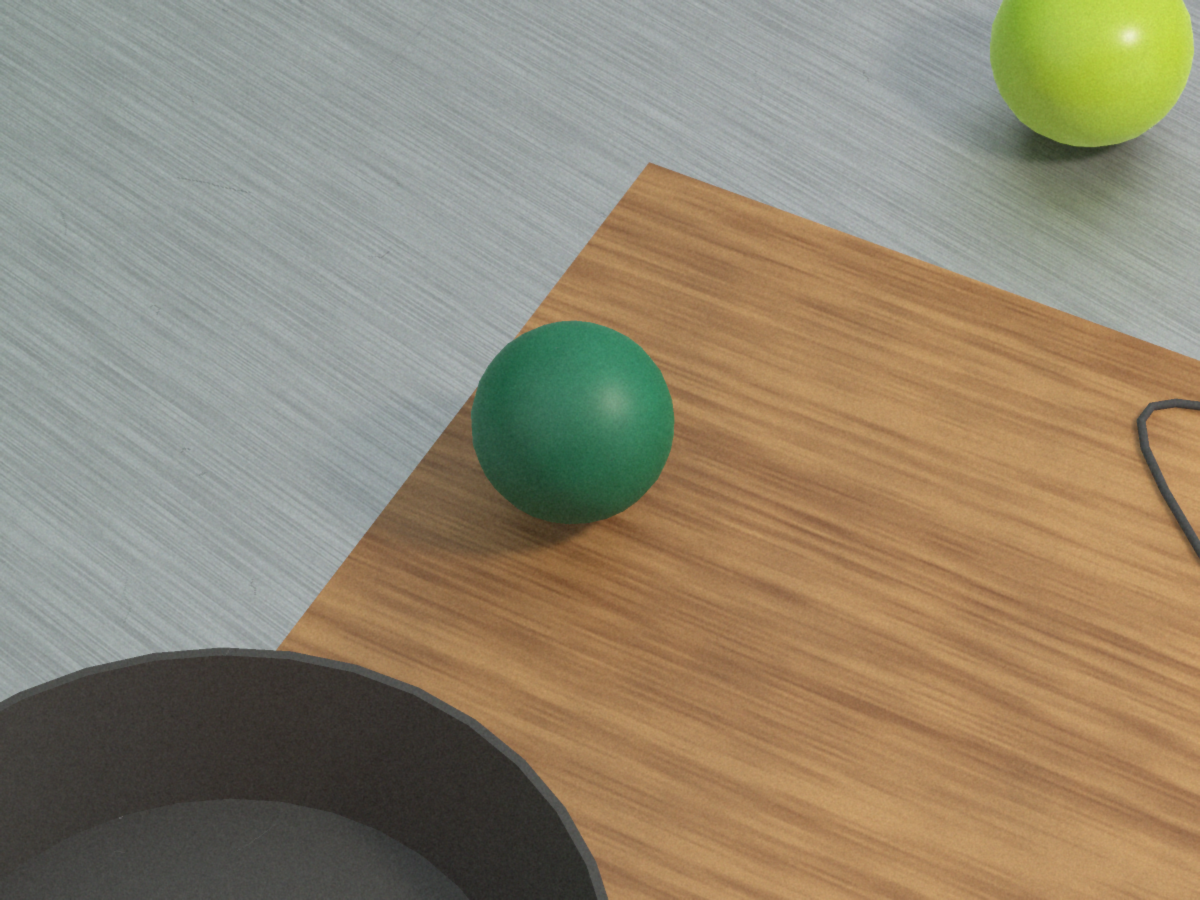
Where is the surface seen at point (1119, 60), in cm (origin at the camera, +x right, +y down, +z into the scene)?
(18.5, -13.8, 107.8)

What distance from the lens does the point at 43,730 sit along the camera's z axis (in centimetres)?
91.3

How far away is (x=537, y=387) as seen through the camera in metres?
0.965

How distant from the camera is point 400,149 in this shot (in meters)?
1.132

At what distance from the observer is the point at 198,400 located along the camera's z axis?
1.049 metres

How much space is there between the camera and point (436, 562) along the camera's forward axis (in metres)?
1.000

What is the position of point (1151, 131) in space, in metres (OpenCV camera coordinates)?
(0.206, -0.119, 1.133)

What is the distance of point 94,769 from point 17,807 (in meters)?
0.026

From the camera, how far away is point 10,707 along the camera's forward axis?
2.975 feet

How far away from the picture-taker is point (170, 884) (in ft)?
2.995

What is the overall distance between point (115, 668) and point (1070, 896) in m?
0.295

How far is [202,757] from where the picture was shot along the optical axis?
0.928 metres

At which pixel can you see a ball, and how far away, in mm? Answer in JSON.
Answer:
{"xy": [572, 422], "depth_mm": 961}

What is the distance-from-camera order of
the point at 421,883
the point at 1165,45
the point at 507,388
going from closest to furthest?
the point at 421,883
the point at 507,388
the point at 1165,45

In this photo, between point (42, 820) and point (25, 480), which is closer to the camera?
point (42, 820)

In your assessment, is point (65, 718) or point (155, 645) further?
point (155, 645)

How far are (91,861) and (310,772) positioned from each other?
0.233 feet

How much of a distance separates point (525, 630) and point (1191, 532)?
0.728 feet
